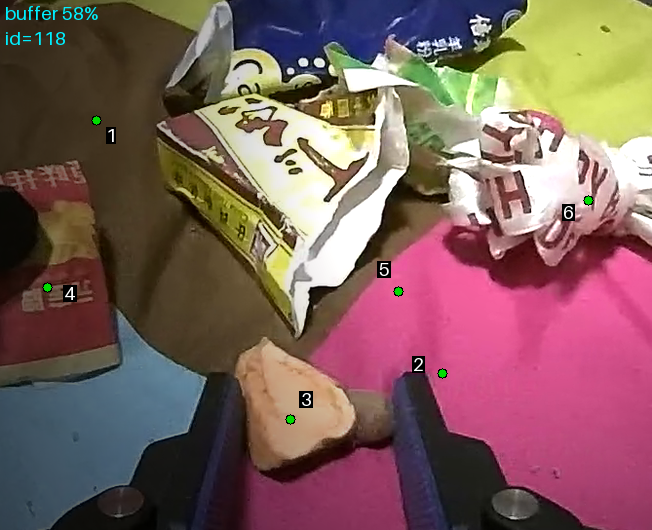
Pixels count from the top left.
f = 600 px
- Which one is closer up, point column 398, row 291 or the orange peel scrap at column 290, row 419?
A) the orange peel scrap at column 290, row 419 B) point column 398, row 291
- A
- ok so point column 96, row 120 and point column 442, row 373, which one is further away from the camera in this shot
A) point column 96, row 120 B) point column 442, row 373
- A
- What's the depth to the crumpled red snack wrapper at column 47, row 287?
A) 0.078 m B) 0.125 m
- B
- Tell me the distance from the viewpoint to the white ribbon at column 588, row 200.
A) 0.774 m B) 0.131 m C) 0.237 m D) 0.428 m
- B
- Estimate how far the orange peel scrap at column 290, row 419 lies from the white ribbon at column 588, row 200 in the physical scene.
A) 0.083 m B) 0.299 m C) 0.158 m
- A
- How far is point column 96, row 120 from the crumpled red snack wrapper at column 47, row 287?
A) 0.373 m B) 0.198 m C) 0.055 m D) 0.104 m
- D
